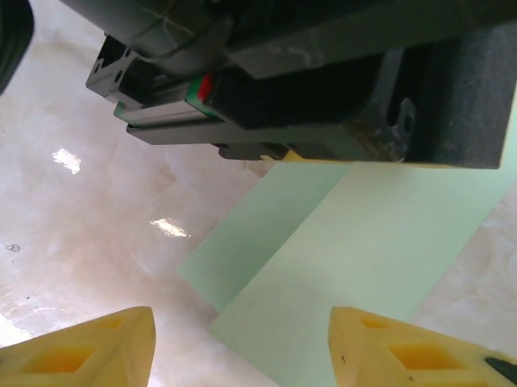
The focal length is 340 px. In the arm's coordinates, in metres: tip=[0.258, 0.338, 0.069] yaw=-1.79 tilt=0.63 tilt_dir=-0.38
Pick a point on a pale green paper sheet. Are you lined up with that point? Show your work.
Pale green paper sheet: at (391, 226)
Where the gripper would land if it went straight down: (226, 297)
Offset right in the picture ≈ 0.080 m
Offset up in the picture ≈ 0.032 m
Picture right, in the arm's axes = (cos(yaw), sin(yaw)) = (cos(-1.79), sin(-1.79)) = (-0.217, -0.976)
Picture up, in the arm's axes = (-sin(yaw), cos(yaw)) = (0.976, -0.217)
Move = offset right × picture right + offset up × picture up = 0.080 × (-0.217, -0.976) + 0.032 × (0.976, -0.217) = (0.014, -0.085) m
Target = tip + move = (0.258, 0.338) + (0.014, -0.085) = (0.272, 0.253) m
Length of the move = √(0.014² + (-0.085)²) = 0.086 m
Lined up (within 0.02 m)? 0.086 ≥ 0.02, so no
